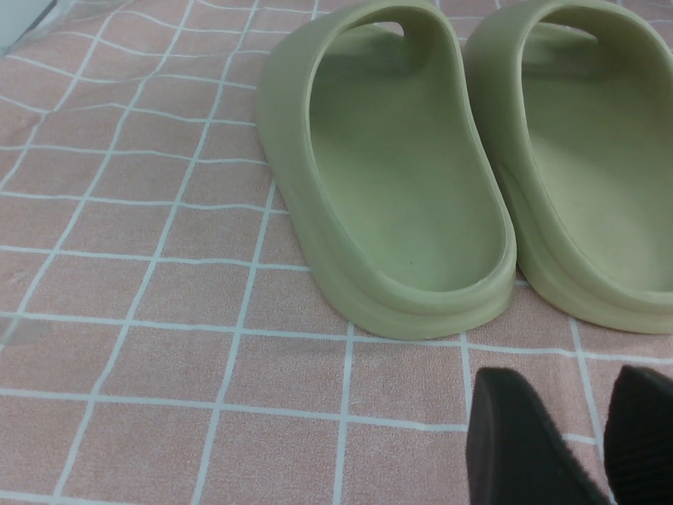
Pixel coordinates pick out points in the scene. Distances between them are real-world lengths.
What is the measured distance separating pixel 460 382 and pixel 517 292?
0.198 ft

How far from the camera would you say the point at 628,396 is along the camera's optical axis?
11.2 cm

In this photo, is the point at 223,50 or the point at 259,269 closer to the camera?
the point at 259,269

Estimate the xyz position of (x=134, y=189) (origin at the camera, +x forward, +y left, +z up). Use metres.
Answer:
(0.343, 0.110, 0.035)

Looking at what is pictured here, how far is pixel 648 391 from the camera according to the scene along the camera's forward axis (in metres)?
0.106

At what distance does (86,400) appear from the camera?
246 mm

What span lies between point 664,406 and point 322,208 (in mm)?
168

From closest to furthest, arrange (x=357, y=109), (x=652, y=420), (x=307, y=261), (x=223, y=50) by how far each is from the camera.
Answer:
(x=652, y=420) < (x=307, y=261) < (x=357, y=109) < (x=223, y=50)

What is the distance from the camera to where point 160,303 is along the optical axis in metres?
0.283

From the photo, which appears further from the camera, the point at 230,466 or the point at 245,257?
the point at 245,257

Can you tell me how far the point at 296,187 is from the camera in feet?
0.920

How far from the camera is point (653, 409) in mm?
105

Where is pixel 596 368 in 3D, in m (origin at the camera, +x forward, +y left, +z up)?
(0.263, -0.107, -0.048)

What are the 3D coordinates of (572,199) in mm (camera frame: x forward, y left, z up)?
(317, -116, 26)

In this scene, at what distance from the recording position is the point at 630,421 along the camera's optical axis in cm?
11.1

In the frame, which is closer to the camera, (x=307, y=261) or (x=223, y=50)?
(x=307, y=261)

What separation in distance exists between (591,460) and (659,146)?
0.161 meters

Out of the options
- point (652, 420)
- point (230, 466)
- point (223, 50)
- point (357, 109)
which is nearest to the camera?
point (652, 420)

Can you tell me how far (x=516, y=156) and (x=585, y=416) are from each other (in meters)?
0.112

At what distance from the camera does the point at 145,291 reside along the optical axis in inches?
11.35

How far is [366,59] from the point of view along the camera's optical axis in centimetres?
36.7

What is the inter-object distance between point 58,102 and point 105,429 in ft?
0.824

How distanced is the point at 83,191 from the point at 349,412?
0.196 metres
